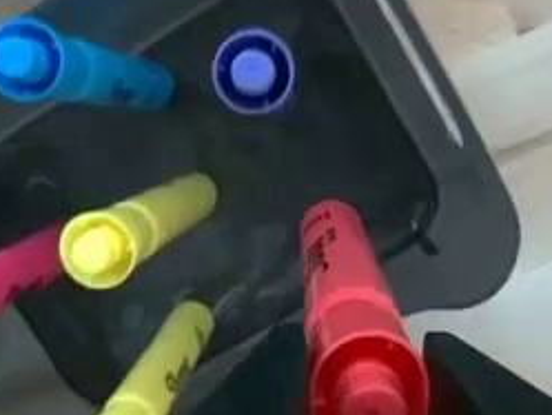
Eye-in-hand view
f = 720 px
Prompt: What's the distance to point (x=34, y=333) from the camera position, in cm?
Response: 30.5 cm

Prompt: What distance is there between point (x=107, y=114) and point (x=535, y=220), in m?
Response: 0.176 m

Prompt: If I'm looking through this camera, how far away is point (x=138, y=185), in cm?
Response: 29.3 cm

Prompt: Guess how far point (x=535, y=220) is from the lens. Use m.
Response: 0.283 m

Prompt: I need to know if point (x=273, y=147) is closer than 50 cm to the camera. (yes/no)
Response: yes

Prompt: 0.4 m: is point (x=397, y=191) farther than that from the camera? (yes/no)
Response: no

